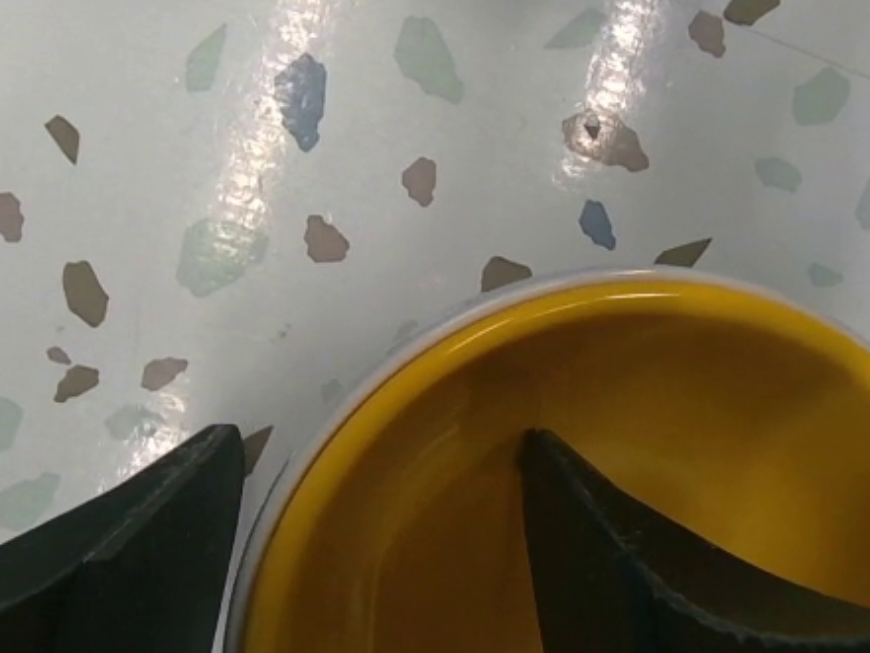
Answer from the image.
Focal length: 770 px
Distance between end-effector fingertips and the yellow bowl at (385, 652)?
[A] 3.7 centimetres [B] 2.1 centimetres
A

